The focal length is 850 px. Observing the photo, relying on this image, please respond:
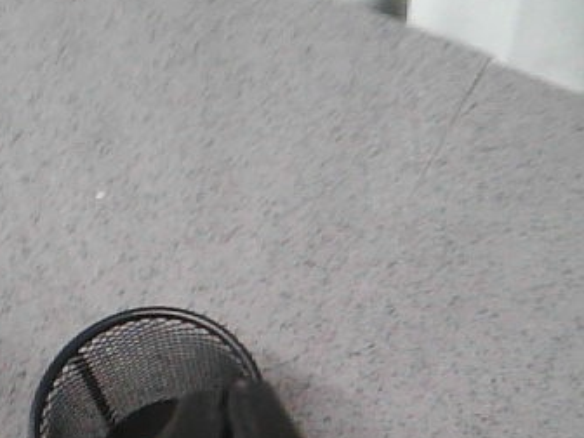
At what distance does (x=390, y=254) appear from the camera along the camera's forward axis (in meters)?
0.456

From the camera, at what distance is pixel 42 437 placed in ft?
1.015

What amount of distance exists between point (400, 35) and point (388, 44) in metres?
0.010

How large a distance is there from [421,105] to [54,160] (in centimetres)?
21.8

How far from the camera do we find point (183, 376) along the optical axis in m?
0.376

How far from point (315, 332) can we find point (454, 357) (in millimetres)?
69

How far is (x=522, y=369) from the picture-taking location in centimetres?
42.2

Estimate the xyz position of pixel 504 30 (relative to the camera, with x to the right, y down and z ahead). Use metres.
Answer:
(0.127, -0.113, 0.523)

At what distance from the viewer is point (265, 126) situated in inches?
19.73

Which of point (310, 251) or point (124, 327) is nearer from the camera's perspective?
point (124, 327)

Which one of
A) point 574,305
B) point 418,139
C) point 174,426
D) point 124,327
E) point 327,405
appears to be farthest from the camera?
point 418,139

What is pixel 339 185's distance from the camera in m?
0.479

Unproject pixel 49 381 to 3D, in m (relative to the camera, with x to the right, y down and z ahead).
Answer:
(-0.091, 0.061, 0.315)

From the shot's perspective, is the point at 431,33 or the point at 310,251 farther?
the point at 431,33

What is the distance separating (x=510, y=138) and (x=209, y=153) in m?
0.172

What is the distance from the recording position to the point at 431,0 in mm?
545

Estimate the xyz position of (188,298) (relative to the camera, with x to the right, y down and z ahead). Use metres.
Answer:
(-0.054, 0.041, 0.439)

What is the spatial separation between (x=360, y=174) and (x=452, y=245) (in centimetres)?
6.5

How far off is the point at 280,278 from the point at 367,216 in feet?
0.201

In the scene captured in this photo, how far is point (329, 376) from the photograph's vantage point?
41.8 centimetres

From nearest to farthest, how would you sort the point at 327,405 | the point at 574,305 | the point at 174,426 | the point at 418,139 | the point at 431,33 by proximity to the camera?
the point at 174,426, the point at 327,405, the point at 574,305, the point at 418,139, the point at 431,33

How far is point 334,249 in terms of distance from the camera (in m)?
0.457

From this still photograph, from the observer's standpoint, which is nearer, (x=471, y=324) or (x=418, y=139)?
(x=471, y=324)
